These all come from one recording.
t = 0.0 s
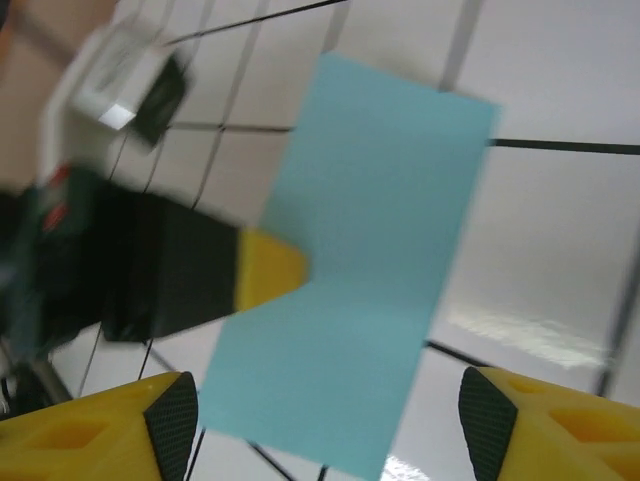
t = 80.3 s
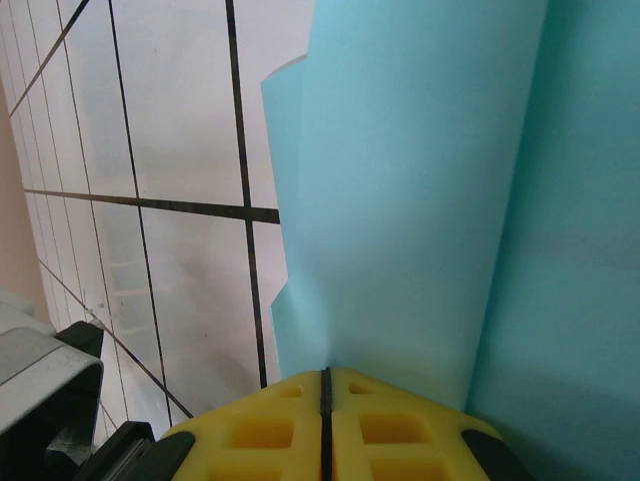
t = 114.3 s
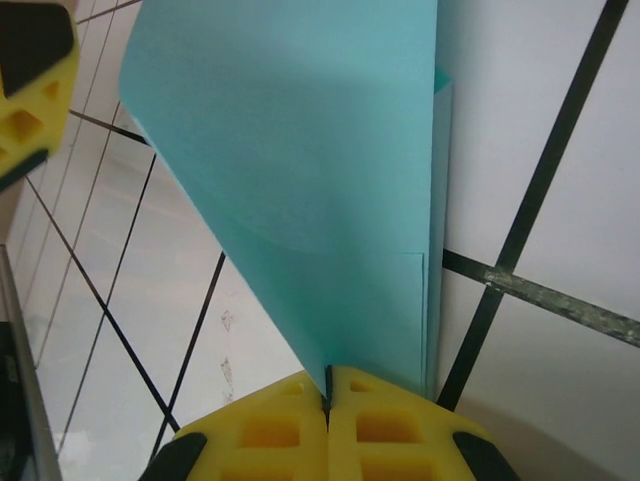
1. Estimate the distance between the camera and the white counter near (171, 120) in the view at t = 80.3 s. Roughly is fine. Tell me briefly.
Close to 6 in.
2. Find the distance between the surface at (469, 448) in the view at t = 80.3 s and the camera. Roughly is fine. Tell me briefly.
Looks like 2 in.
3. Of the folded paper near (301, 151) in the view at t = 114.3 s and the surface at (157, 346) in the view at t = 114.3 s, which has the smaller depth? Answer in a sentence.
That's the folded paper near (301, 151) in the view at t = 114.3 s.
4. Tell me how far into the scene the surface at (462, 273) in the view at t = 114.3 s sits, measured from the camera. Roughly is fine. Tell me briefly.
I'd estimate 3 in.
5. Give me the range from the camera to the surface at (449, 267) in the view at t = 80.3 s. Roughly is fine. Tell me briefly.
Maybe 3 in.
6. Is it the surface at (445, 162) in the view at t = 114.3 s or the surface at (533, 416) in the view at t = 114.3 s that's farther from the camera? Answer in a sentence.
The surface at (445, 162) in the view at t = 114.3 s is further away.
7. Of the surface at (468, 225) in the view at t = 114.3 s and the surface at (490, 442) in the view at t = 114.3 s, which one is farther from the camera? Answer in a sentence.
The surface at (468, 225) in the view at t = 114.3 s is deeper.
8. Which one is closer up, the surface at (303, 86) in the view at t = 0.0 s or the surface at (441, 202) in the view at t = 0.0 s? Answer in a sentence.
The closer one is the surface at (441, 202) in the view at t = 0.0 s.
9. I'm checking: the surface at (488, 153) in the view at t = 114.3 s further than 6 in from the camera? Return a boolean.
False
